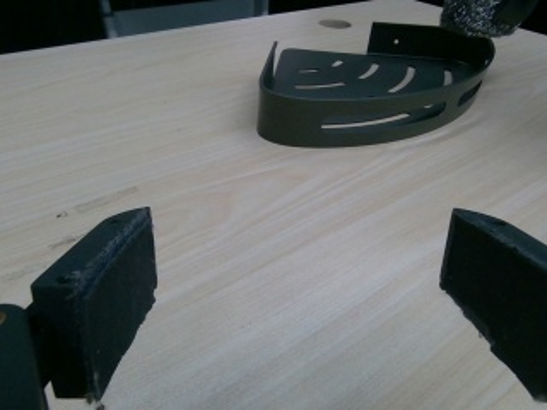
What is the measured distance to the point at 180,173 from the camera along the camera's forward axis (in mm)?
256

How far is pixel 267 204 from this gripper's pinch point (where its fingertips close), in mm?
125

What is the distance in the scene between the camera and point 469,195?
25.4 centimetres

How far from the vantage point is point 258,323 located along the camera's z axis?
173 millimetres

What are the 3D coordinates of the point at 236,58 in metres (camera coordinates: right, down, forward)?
(-0.042, -0.166, 0.419)

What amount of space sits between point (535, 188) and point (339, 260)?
6.56 inches

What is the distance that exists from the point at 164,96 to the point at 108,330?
0.305 meters

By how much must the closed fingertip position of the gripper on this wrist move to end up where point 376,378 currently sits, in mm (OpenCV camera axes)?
(36, 67, 44)

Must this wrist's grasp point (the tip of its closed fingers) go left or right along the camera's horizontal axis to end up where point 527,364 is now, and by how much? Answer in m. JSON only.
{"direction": "right", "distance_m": 0.042}

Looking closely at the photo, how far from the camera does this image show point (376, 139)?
29.6cm

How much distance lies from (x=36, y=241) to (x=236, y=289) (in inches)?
4.62

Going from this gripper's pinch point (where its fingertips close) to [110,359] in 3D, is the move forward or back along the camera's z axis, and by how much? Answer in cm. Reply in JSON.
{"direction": "back", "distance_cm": 3.9}

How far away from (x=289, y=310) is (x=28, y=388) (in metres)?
0.141

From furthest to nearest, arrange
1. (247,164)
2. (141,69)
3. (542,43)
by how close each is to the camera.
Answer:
(542,43) > (141,69) > (247,164)

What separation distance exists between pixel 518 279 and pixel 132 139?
27.1 centimetres

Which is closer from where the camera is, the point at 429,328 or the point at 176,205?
the point at 429,328

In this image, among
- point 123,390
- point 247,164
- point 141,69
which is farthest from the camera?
point 141,69

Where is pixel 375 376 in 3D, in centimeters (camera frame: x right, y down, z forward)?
(4.3, 7.3, 15.7)

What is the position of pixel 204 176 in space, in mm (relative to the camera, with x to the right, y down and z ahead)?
(-48, -19, 255)

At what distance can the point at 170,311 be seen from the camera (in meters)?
0.175

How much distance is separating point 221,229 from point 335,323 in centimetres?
8.4

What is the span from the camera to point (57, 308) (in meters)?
0.063

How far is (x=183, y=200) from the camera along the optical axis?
0.235m

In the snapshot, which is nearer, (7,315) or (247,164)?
(7,315)

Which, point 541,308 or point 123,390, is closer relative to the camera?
point 541,308

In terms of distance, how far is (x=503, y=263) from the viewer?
0.078 m

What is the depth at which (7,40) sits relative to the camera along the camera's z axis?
0.966m
